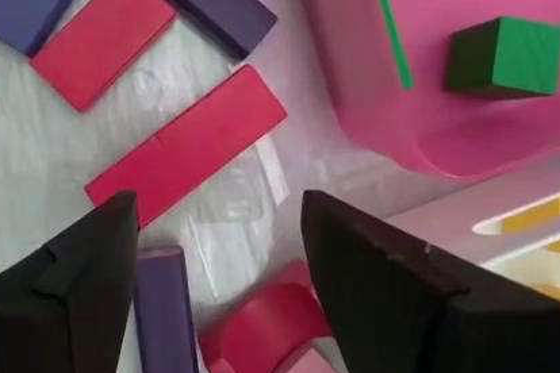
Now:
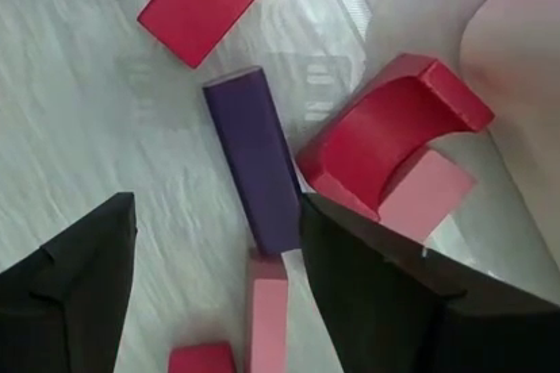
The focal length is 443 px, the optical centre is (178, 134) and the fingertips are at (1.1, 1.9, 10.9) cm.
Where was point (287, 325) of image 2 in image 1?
out of view
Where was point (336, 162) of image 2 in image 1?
[232, 350]
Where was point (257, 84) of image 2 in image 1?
[176, 264]
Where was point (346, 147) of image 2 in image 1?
[243, 337]
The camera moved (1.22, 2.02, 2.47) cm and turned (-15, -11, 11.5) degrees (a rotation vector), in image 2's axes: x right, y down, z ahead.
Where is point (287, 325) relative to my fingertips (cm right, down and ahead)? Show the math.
In image 1: out of view, so can't triangulate
Depth: about 18.1 cm
Right of the camera = (x - centre x) * depth / focal length = (287 - 178) * 18.1 / 443 = 4.5 cm
Down from the camera = (y - centre y) * depth / focal length = (325 - 134) * 18.1 / 443 = 7.8 cm
Offset = (right, down, depth) - fingertips = (4.5, 7.8, 18.1) - (1.1, 1.9, 10.9) = (3.4, 5.9, 7.2) cm
Is that point where the fingertips would close? no
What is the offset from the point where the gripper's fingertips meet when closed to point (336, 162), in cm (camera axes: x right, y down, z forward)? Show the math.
In image 1: (232, 350)
Lens distortion: small
With the camera's turn undone = (232, 350) rotated by (15, 11, -11.5) degrees = (343, 205)
Shift in y = 205 - 162 = 43 px
Pixels from centre = 205 - 134 = 71 px
Depth = (focal length * move down - pixels from centre * move ahead) / shift = (443 * 2.02 - 71 * 2.47) / 43 = (894.86 - 175.37) / 43 = 719.49 / 43 = 16.7 cm
Right of the camera = (x - centre x) * depth / focal length = (336 - 178) * 16.7 / 443 = 6.0 cm
Down from the camera = (y - centre y) * depth / focal length = (162 - 134) * 16.7 / 443 = 1.1 cm
Offset = (right, down, depth) - fingertips = (6.0, 1.1, 16.7) - (1.1, 1.9, 10.9) = (4.9, -0.8, 5.8) cm
Is that point where the fingertips would close? no
